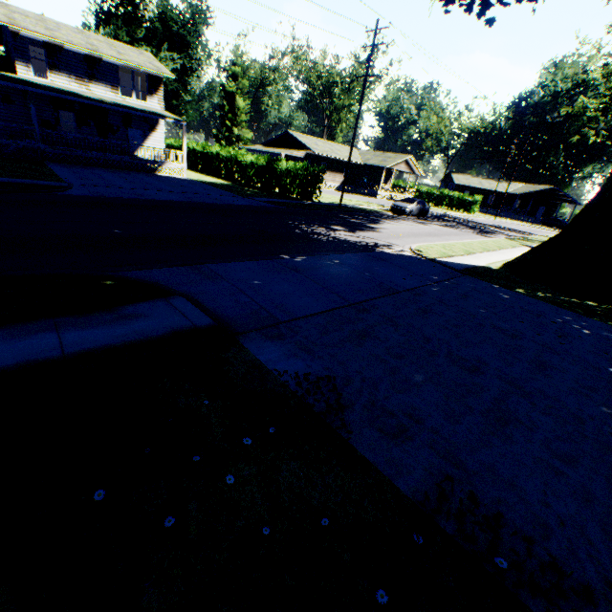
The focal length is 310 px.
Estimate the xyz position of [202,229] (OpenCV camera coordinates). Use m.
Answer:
(-3.83, -2.84, 11.30)

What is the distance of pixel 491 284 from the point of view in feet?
36.1

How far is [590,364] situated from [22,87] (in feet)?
102

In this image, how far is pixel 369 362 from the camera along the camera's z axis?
5043 millimetres

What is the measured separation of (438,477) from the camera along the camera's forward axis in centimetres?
325

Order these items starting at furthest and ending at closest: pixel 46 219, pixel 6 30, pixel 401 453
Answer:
pixel 6 30 > pixel 46 219 > pixel 401 453

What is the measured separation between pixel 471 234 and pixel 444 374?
23.0 m

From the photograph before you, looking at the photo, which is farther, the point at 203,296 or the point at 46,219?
the point at 46,219

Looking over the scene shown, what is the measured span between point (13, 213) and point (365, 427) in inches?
463

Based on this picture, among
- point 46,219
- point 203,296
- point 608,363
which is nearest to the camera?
point 203,296

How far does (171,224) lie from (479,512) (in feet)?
38.3

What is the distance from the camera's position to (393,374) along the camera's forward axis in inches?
191

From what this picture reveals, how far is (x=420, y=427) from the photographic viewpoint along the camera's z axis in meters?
3.88

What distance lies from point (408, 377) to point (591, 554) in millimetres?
2548

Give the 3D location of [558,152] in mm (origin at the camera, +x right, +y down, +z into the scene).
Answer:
(52668, -31959, 63719)

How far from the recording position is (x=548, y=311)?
9250 millimetres

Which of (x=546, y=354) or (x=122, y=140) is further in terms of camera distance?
(x=122, y=140)

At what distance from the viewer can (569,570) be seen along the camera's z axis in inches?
103

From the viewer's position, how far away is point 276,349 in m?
4.95

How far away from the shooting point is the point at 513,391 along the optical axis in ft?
16.4

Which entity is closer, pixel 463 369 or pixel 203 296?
pixel 463 369

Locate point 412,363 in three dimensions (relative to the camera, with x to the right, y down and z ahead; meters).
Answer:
(1.83, 0.99, 5.24)

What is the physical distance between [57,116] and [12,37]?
15.6ft
